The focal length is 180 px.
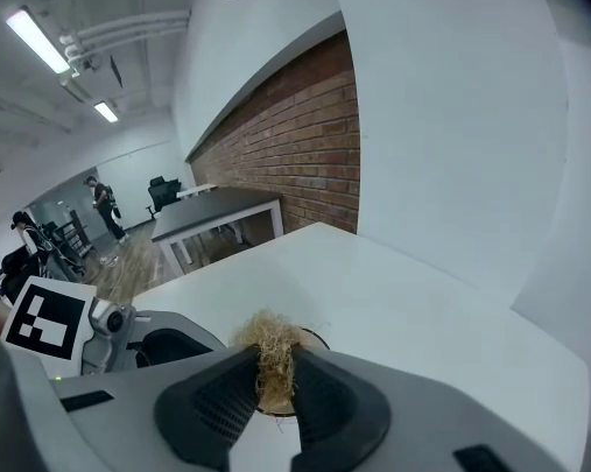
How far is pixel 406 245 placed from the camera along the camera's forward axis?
381 mm

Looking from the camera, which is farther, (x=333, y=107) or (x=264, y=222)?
(x=264, y=222)

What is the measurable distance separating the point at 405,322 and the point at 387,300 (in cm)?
5.0

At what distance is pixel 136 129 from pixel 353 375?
5513 millimetres

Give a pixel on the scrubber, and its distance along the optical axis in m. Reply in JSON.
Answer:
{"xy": [269, 337], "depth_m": 0.093}

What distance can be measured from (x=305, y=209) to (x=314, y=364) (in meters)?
0.920

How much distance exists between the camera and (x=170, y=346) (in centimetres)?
12.6

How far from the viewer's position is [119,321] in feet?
0.302

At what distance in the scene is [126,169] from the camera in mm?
3112

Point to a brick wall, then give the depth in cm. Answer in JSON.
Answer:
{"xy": [300, 133], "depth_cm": 80.3}

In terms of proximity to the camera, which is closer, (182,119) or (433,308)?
(433,308)

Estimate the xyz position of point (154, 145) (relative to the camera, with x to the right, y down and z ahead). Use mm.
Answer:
(-3409, -2379, 3403)

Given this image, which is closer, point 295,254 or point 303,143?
point 295,254

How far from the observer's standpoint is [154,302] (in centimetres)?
29.0

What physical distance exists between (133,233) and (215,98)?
3.828 m

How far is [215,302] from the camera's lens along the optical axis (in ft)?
0.964

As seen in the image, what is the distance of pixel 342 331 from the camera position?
231 mm

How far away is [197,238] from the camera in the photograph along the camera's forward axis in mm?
2417

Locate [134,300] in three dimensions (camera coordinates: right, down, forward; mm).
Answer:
(-371, 140, 295)
